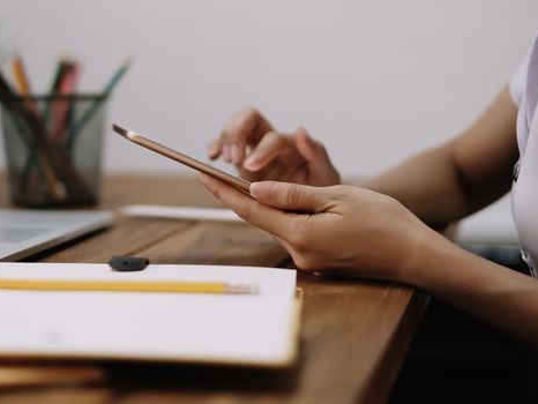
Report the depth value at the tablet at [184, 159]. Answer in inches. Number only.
36.1

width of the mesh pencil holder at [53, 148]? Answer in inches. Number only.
3.6

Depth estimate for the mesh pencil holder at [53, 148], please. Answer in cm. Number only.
125.2

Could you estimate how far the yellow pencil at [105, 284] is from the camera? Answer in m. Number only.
0.784

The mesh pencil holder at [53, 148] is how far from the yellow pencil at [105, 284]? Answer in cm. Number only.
48.5

